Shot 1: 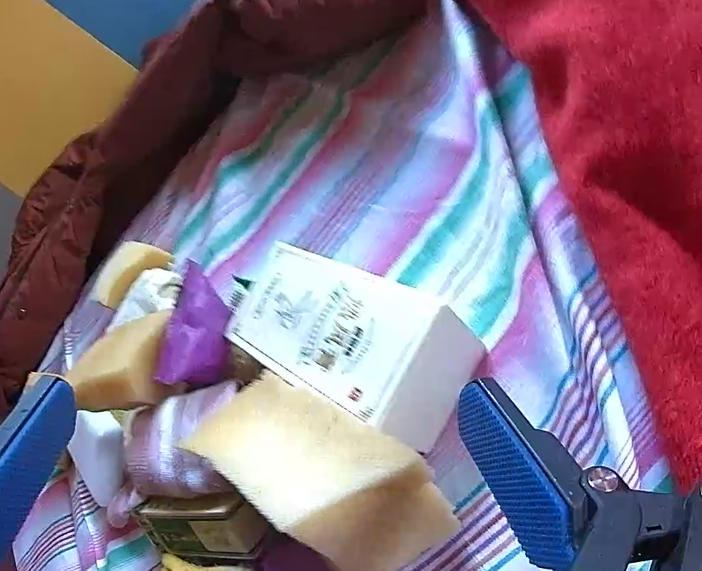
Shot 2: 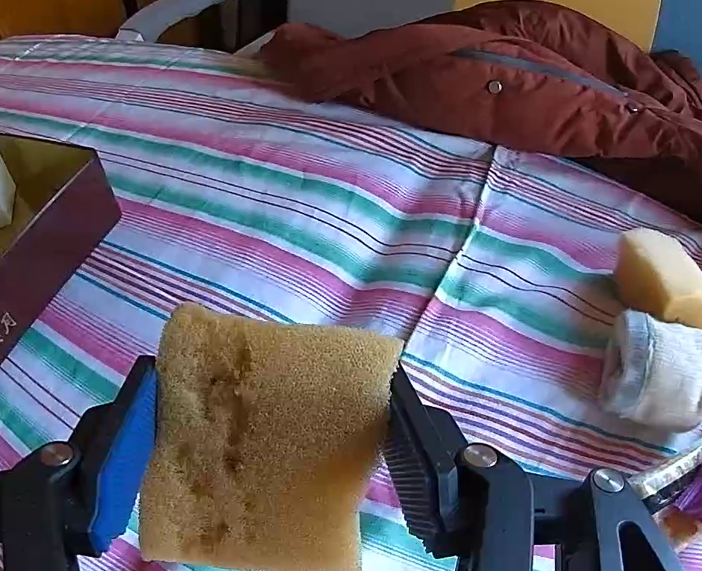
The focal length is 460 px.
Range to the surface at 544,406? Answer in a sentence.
It's 21.1 cm away.
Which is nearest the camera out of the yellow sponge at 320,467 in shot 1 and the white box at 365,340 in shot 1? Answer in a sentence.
That's the yellow sponge.
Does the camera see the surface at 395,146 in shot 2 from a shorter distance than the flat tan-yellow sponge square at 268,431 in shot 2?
no
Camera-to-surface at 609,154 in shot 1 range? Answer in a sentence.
I'd estimate 14.1 cm.
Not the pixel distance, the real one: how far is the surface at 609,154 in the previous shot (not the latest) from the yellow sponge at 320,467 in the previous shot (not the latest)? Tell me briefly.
Estimated: 14.1 cm.
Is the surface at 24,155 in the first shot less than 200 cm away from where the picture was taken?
yes
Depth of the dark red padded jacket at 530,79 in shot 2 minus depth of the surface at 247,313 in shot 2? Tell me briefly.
Close to 5.7 cm.
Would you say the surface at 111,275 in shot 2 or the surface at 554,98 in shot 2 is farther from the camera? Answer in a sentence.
That's the surface at 554,98 in shot 2.
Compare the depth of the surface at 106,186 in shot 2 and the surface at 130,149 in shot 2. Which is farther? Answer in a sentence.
That's the surface at 130,149 in shot 2.
